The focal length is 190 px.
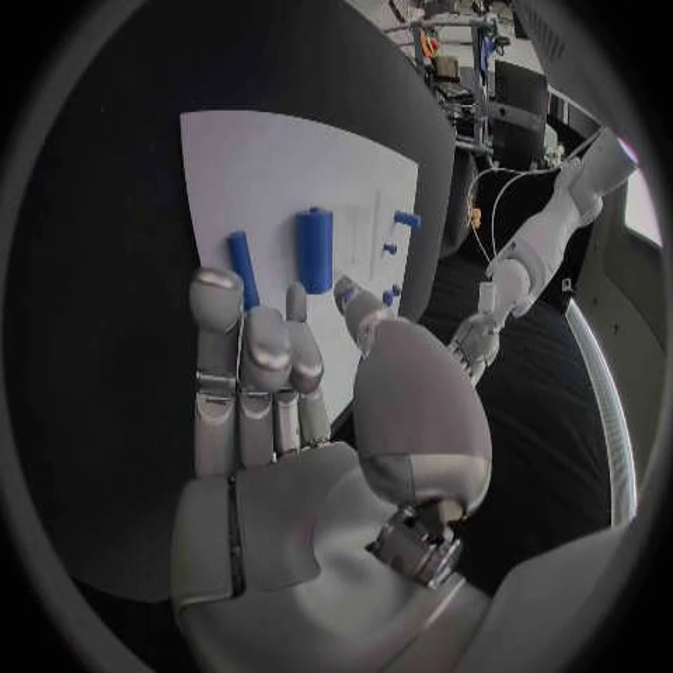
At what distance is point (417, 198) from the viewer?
33.6 cm

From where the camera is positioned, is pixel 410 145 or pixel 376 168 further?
pixel 410 145

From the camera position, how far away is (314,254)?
0.153 metres

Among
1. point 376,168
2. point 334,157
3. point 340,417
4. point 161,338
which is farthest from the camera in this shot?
point 340,417

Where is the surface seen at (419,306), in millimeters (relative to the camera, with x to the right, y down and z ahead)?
(317, -87, 646)

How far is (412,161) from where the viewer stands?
0.276 m

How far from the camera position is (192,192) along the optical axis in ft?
0.294

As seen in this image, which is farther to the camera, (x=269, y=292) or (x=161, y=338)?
(x=269, y=292)

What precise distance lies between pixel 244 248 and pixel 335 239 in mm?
113

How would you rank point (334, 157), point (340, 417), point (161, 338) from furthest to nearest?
point (340, 417)
point (334, 157)
point (161, 338)

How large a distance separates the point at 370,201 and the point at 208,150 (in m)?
0.196

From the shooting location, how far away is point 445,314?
134.6cm

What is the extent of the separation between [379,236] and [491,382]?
1.165m

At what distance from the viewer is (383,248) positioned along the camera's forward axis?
27.7 centimetres

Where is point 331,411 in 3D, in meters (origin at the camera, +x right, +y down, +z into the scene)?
(-0.002, 0.114, 0.347)

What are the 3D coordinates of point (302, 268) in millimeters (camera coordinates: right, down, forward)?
(-28, -49, 166)

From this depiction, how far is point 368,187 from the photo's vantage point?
0.689ft

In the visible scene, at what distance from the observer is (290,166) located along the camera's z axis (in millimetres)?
133

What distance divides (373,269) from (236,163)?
0.221 meters

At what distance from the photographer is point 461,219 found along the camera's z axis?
3.727 ft

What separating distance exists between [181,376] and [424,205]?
0.511 metres

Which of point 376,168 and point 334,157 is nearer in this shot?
point 334,157

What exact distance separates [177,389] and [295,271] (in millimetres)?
139
